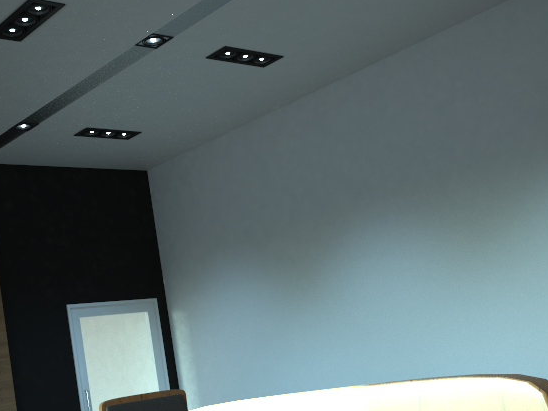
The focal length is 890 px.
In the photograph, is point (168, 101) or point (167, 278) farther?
point (167, 278)

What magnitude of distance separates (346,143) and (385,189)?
2.11 feet

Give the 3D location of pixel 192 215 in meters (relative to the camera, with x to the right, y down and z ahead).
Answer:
(-0.93, 0.12, 10.10)

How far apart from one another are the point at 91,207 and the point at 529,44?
5181 mm

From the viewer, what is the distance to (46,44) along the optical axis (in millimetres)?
6588

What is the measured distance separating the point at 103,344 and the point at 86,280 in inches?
29.0

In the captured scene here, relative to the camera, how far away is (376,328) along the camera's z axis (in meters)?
8.12

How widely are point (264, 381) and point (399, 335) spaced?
190cm

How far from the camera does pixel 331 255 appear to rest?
8.55 metres

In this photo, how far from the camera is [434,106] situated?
25.3ft

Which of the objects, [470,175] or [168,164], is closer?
[470,175]

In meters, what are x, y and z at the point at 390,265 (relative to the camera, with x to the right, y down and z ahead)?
(1.05, 0.54, 8.02)

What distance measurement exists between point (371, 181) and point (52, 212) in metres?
3.66

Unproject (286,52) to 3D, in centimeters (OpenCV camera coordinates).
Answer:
(10, -126, 757)

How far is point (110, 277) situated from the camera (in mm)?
10007

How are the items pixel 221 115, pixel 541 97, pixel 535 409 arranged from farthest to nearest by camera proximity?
pixel 221 115 > pixel 541 97 > pixel 535 409

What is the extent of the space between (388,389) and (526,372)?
6.78m

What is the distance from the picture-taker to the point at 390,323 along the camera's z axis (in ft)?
26.2

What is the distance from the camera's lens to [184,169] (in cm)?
1021

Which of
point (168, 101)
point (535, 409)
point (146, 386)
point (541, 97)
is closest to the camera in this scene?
point (535, 409)

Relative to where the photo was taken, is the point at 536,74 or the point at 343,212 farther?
the point at 343,212

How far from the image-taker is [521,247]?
23.2 ft

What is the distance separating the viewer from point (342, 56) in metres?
7.89
